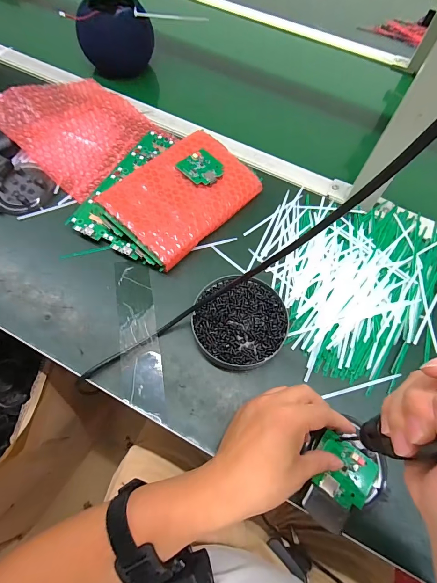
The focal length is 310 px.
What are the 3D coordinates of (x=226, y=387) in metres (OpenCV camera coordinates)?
(0.009, 0.108, 0.355)

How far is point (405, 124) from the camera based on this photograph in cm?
36.9

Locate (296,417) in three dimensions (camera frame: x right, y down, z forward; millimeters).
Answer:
(68, 110, 274)

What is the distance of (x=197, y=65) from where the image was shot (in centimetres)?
65.8

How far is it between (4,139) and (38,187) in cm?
8.7

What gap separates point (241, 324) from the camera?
373 mm

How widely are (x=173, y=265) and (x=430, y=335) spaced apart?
1.103ft

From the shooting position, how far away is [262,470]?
0.829 ft

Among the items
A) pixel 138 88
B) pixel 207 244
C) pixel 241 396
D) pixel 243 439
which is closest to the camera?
pixel 243 439

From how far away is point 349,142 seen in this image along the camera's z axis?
640mm

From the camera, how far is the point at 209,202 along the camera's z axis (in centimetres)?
43.3

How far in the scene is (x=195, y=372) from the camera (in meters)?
0.360

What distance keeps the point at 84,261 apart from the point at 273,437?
0.316 metres

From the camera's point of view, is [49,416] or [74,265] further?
[49,416]

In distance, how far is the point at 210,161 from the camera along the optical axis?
45.3cm

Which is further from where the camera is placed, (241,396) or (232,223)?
(232,223)

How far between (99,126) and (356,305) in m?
0.476

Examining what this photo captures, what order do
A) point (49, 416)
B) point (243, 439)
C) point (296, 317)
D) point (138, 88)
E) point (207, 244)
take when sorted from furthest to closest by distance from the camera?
point (138, 88)
point (49, 416)
point (207, 244)
point (296, 317)
point (243, 439)

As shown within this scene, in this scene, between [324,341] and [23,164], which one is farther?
[23,164]

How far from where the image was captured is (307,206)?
478 mm

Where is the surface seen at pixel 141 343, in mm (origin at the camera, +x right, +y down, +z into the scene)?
(-90, 61, 366)

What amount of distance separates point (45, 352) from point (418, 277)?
483 mm

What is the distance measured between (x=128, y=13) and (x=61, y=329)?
55.0 cm
